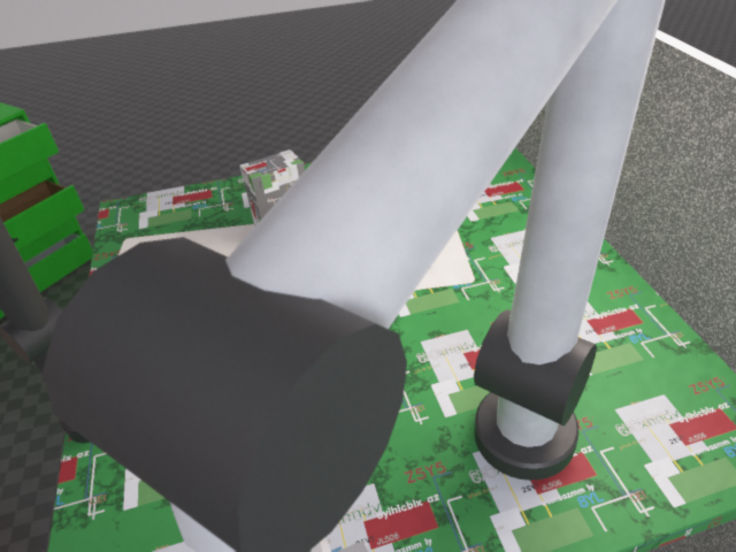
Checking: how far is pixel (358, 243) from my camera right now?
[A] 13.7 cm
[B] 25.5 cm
B

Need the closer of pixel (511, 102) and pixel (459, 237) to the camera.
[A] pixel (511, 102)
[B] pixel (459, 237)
A

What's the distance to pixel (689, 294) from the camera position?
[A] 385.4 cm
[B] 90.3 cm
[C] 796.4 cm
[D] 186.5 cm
B

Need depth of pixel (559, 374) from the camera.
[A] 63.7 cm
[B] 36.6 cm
A

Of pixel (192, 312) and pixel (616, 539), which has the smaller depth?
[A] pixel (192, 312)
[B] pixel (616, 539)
A

